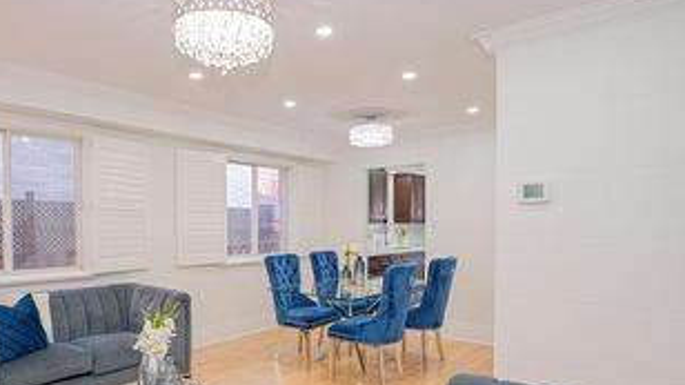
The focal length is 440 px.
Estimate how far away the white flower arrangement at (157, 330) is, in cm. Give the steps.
Endpoints: (156, 308), (156, 358)
Real span ≈ 24.1 cm
Span in the image = 358 - 308 = 50 px
Distance from the camera = focal length * real span / span in the image = 440 * 24.1 / 50 = 212.1 cm
